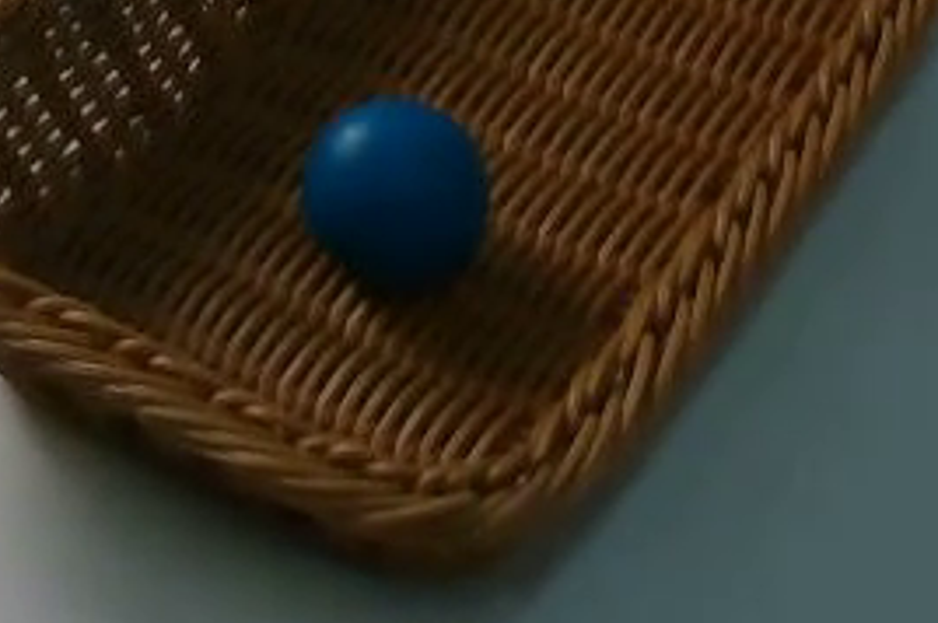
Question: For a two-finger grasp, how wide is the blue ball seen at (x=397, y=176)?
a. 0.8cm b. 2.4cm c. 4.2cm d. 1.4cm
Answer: c

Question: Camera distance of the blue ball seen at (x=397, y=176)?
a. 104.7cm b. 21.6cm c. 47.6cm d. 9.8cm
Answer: c

